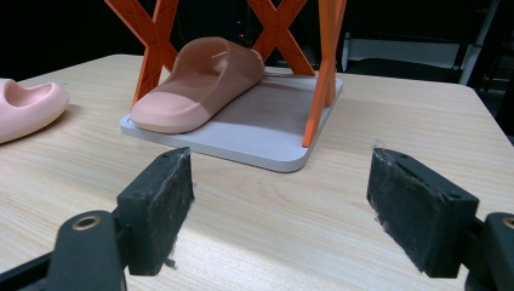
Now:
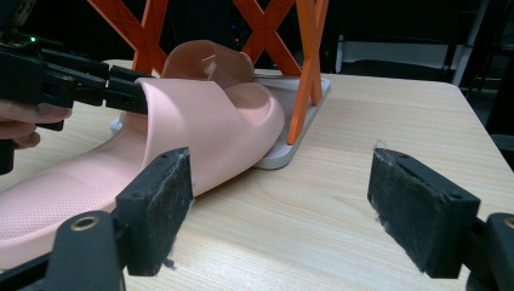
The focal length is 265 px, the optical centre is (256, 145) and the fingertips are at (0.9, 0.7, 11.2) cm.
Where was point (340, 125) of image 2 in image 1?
[354, 127]
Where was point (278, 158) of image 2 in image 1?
[293, 160]
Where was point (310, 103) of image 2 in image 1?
[324, 104]
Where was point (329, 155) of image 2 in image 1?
[345, 159]
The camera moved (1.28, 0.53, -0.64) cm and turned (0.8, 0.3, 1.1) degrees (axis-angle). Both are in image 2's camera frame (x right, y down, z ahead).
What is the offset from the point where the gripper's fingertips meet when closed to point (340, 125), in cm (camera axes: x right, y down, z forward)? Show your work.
In image 1: (354, 127)
Lens distortion: small
Without the rotation = (354, 127) rotated by (-0.8, -0.3, -1.1) degrees = (352, 129)
Disparity in x = 352 - 340 = 12 px
Pixels from centre = 352 - 256 = 96 px
Depth = (focal length * move right - pixels from centre * move ahead) / disparity = (265 * 1.28 - 96 * (-0.64)) / 12 = (339.2 - (-61.44)) / 12 = 400.64 / 12 = 33.4 cm
Right of the camera = (x - centre x) * depth / focal length = (340 - 256) * 33.4 / 265 = 10.6 cm
Down from the camera = (y - centre y) * depth / focal length = (125 - 145) * 33.4 / 265 = -2.5 cm
Offset = (right, down, depth) - fingertips = (10.6, -2.5, 33.4) - (0.9, 0.7, 11.2) = (9.7, -3.2, 22.2) cm
Between the fingers? no
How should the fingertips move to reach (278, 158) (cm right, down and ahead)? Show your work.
In image 1: (293, 160)
Lens distortion: small
Without the rotation = (293, 160) rotated by (-0.8, -0.3, -1.1) degrees = (292, 163)
Disparity in x = 292 - 278 = 14 px
Pixels from centre = 292 - 256 = 36 px
Depth = (focal length * move right - pixels from centre * move ahead) / disparity = (265 * 1.28 - 36 * (-0.64)) / 14 = (339.2 - (-23.04)) / 14 = 362.24 / 14 = 25.9 cm
Right of the camera = (x - centre x) * depth / focal length = (278 - 256) * 25.9 / 265 = 2.2 cm
Down from the camera = (y - centre y) * depth / focal length = (158 - 145) * 25.9 / 265 = 1.3 cm
Offset = (right, down, depth) - fingertips = (2.2, 1.3, 25.9) - (0.9, 0.7, 11.2) = (1.3, 0.6, 14.7) cm
Between the fingers? no
